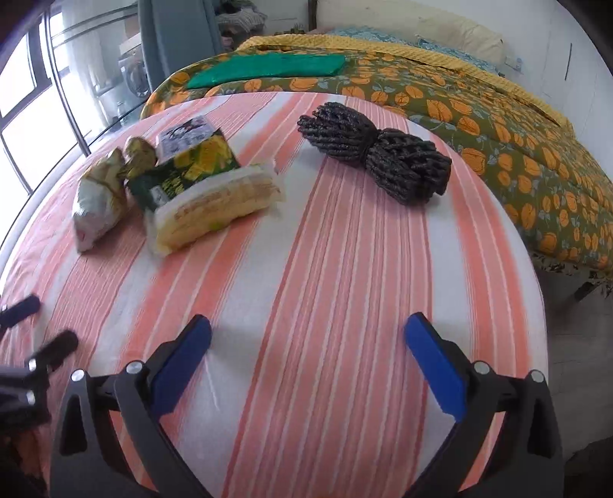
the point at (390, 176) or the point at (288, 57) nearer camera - the point at (390, 176)
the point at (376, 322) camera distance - 11.1 cm
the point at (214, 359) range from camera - 10.1 cm
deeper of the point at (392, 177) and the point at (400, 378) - the point at (392, 177)
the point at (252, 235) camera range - 14.6 cm
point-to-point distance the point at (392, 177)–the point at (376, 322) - 9.3 cm
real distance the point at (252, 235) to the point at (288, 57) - 61.0 cm
